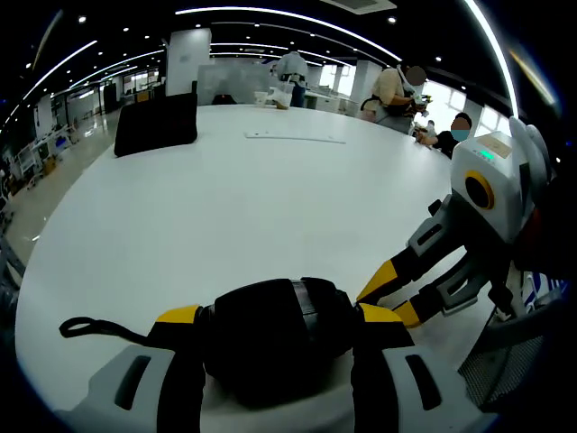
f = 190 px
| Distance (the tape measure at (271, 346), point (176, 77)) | 504.2 cm |
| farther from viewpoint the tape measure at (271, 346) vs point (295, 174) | point (295, 174) |
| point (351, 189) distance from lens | 32.3 cm |
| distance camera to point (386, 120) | 120.8 cm |
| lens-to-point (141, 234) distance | 18.2 cm |
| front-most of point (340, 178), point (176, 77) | point (340, 178) |
